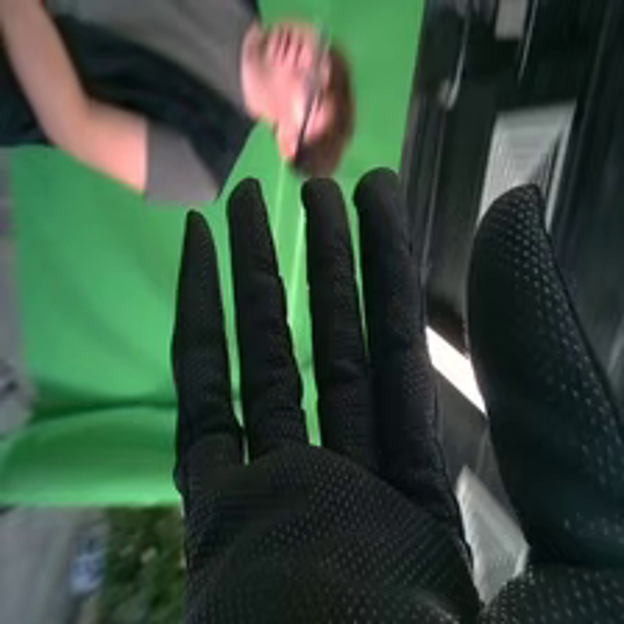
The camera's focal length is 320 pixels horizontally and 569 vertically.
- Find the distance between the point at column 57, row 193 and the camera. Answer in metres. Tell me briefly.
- Looks like 1.12 metres.
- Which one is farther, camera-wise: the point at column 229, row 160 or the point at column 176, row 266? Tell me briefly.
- My answer is the point at column 176, row 266.
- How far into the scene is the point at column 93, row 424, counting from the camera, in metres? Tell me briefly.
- About 1.29 metres.
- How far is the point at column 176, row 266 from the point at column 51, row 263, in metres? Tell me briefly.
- Straight line: 0.43 metres.
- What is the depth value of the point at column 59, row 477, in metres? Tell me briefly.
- Roughly 1.27 metres.
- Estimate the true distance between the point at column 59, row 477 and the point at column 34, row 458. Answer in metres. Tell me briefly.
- 0.10 metres or so.
